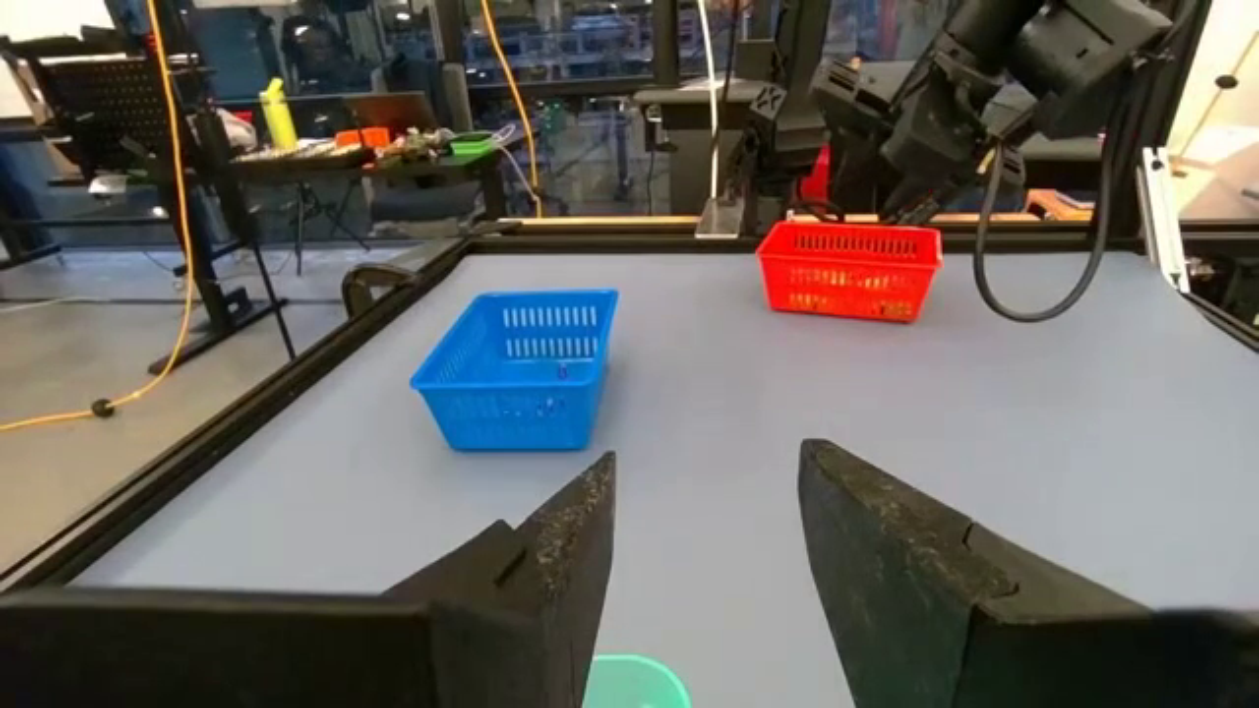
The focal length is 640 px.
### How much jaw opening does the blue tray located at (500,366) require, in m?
~0.117 meters.

